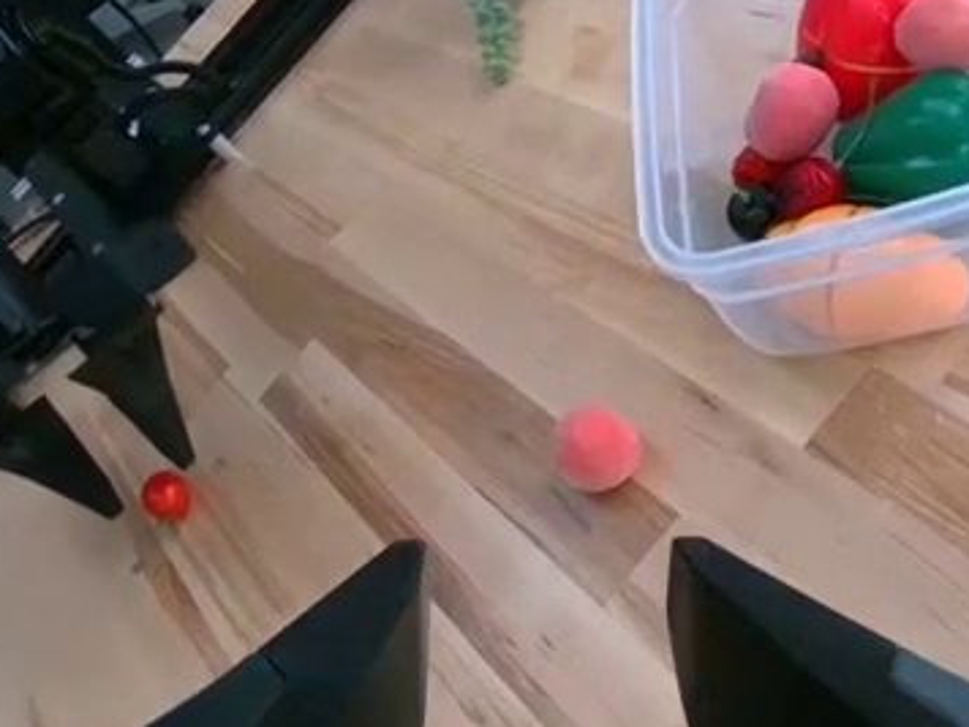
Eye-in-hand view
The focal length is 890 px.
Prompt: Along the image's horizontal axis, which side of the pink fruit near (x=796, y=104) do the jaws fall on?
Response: left

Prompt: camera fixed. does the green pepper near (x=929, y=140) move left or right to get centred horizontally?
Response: left

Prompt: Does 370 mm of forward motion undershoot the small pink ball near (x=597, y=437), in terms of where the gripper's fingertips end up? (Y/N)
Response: N

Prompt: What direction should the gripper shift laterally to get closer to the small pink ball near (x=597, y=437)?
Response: right

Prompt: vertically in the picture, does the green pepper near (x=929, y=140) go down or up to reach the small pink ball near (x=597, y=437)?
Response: down

